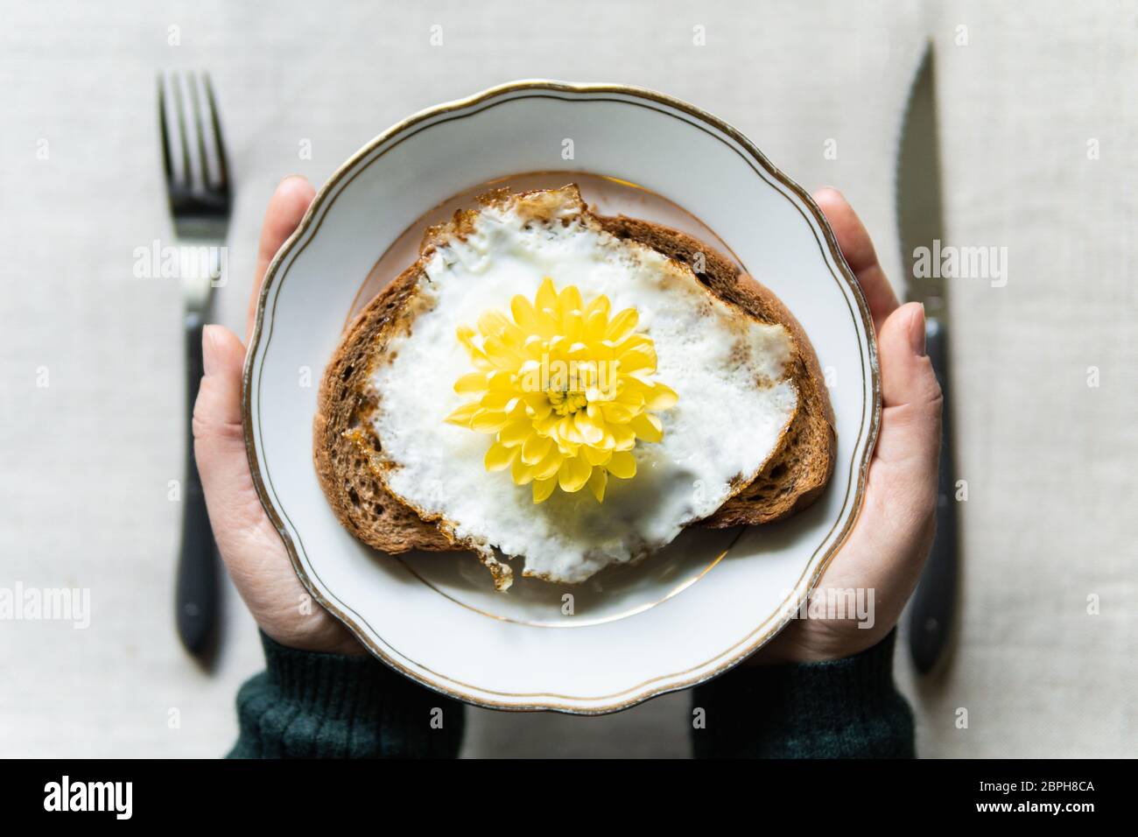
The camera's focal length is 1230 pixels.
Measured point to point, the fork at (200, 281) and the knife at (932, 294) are 25.6 centimeters apart.
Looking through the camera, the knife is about 42.9 centimeters away.
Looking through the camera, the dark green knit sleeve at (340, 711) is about 39.5 centimeters away.
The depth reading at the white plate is 37.7 centimeters.
